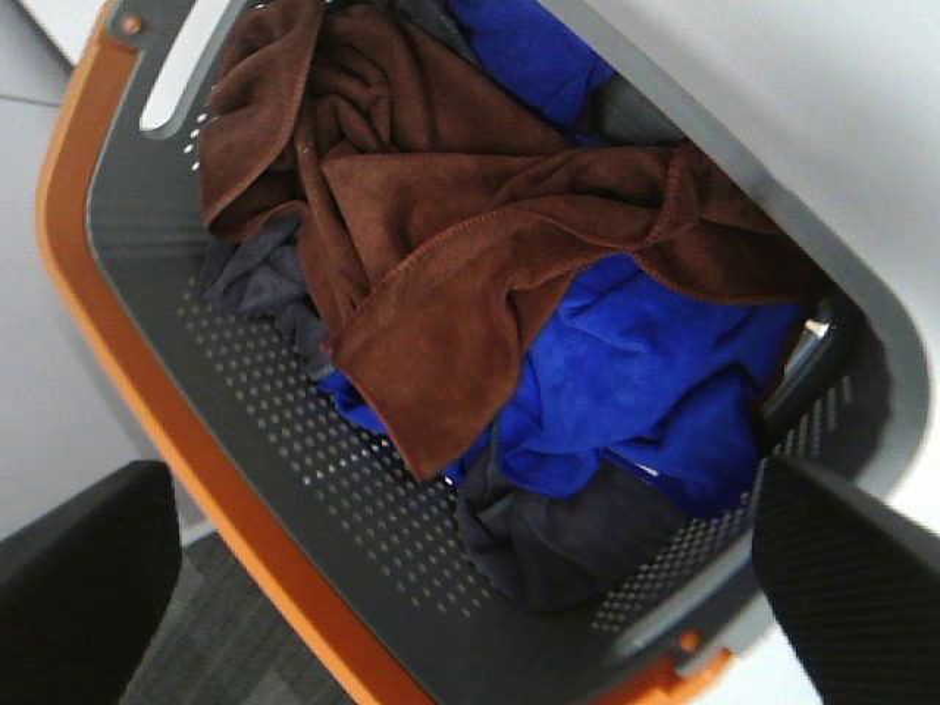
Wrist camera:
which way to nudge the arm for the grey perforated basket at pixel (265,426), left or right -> With respect to the fingers, the grey perforated basket at pixel (265,426) is located on the left.
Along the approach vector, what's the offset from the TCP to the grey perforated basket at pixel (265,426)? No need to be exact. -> Looking down the gripper's axis, the fingertips are behind the grey perforated basket at pixel (265,426) by 25 centimeters.
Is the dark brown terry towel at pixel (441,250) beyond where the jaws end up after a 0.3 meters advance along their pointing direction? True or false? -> false
